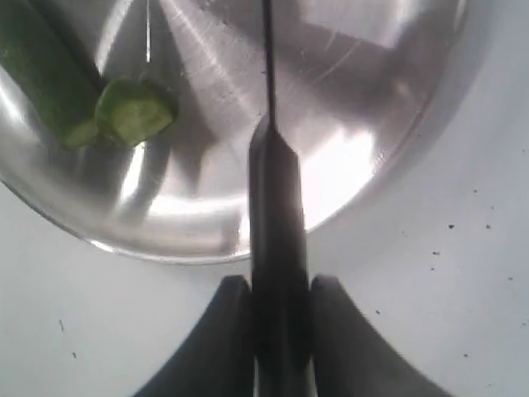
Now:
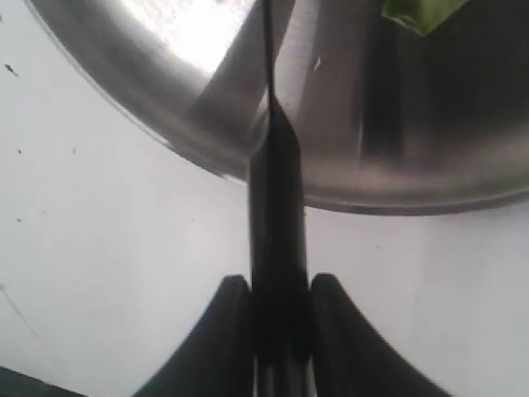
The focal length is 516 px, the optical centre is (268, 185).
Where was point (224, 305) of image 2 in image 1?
on the gripper
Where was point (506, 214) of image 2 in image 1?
[181, 276]
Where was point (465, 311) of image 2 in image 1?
[146, 331]
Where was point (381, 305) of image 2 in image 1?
[98, 310]
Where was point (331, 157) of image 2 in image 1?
[90, 198]
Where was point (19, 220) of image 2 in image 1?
out of view
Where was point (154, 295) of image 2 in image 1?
out of view
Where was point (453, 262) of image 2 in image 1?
[147, 296]
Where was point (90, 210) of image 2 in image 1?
out of view
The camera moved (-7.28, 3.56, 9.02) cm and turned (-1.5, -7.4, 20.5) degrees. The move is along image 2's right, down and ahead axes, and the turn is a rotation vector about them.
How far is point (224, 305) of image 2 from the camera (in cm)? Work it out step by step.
Match in image 1: it moves with the camera, so can't triangulate
Depth ≈ 10.3 cm
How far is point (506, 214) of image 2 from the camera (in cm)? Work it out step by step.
Match in image 1: (181, 276)
Lens distortion: small
With the camera's turn undone = (181, 276) rotated by (1.5, 7.4, -20.5) degrees = (282, 274)
Shift in x = 282 - 506 = -224 px
Pixels from centre = 282 - 268 = 14 px
Depth = (focal length * move right - pixels from centre * move ahead) / shift = (516 * (-7.28) - 14 * 9.02) / (-224) = (-3756.48 - 126.28) / (-224) = -3882.76 / (-224) = 17.3 cm
